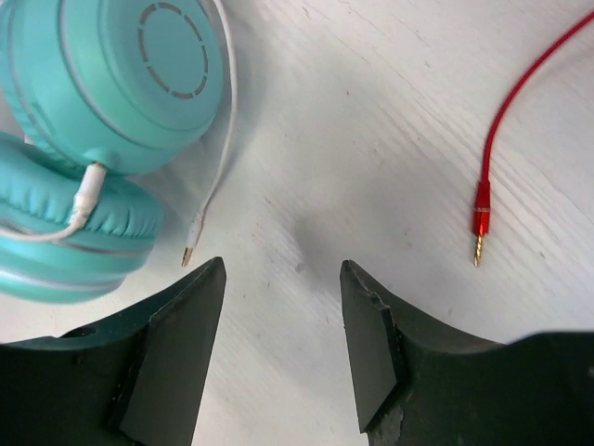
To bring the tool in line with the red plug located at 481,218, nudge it right.
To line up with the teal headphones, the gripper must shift left.
